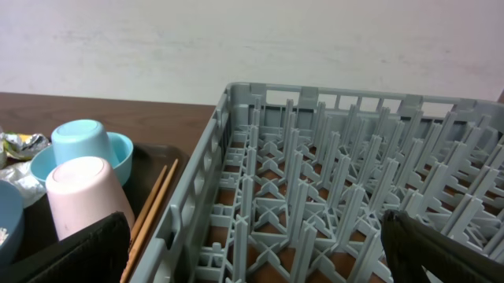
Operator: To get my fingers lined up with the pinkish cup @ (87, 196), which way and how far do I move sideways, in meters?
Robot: Left 0.152 m.
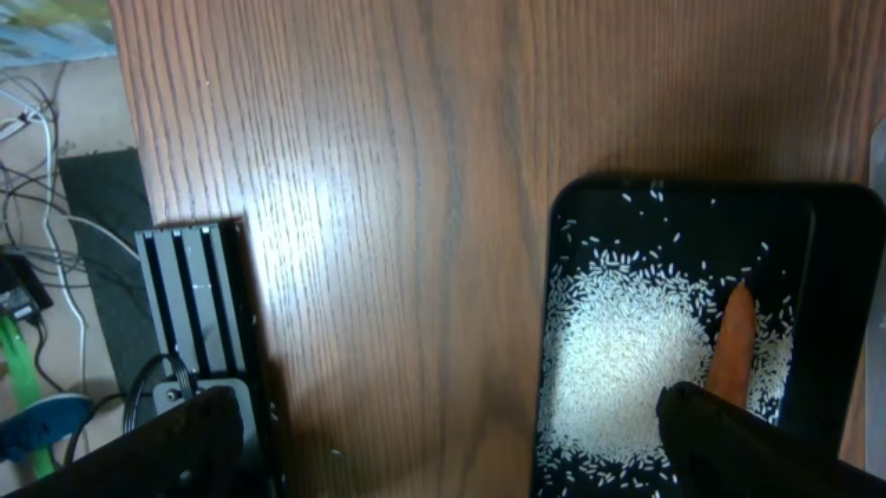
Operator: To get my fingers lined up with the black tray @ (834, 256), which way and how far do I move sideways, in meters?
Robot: Right 0.241 m.
